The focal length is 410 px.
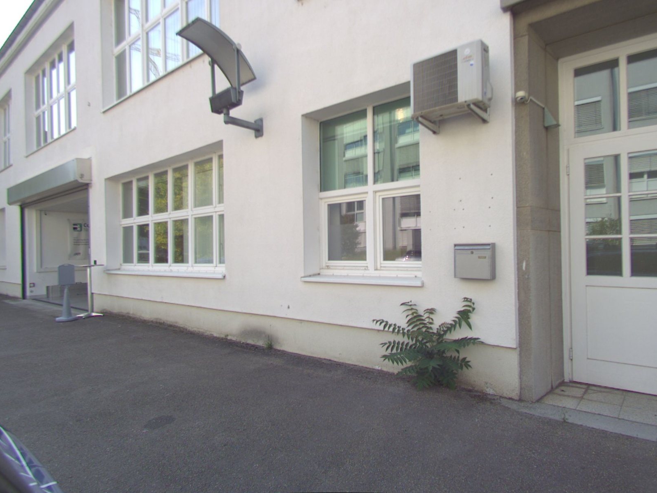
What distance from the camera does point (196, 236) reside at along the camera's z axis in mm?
7730

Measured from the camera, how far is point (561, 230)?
396 cm

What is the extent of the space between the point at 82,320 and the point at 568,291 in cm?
918

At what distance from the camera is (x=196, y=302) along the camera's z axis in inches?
279

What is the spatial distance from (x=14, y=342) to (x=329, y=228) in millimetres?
5664

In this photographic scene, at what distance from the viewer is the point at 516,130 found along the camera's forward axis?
3.59 metres

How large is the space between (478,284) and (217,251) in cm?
483

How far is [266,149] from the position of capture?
5.83m

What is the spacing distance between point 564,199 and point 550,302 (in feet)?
3.63

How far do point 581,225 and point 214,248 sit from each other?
605cm

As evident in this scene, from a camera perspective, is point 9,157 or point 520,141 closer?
point 520,141

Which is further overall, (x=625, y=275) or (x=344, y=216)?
(x=344, y=216)

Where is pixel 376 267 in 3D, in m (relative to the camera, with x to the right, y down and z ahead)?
(0.59, 0.25, 5.00)

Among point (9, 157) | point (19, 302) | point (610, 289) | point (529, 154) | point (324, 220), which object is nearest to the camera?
point (529, 154)

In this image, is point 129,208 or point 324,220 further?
point 129,208

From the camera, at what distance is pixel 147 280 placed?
8.22 m

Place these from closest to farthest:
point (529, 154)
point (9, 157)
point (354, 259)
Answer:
point (529, 154), point (354, 259), point (9, 157)

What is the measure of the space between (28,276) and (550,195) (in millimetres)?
16611

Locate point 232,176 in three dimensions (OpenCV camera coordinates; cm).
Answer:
(-149, -106, 638)

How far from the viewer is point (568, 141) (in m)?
4.07

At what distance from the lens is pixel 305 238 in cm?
535

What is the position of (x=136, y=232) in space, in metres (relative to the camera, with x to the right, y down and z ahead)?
(-4.32, -0.31, 9.34)

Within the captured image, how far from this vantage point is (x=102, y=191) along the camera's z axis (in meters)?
9.75
